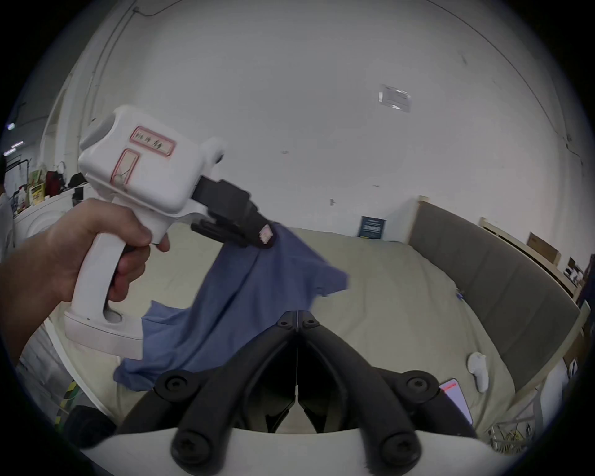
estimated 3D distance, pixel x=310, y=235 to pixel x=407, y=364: 0.809 meters
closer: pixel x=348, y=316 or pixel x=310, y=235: pixel x=348, y=316
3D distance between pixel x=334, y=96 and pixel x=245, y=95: 0.577 meters
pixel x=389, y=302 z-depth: 0.512 meters
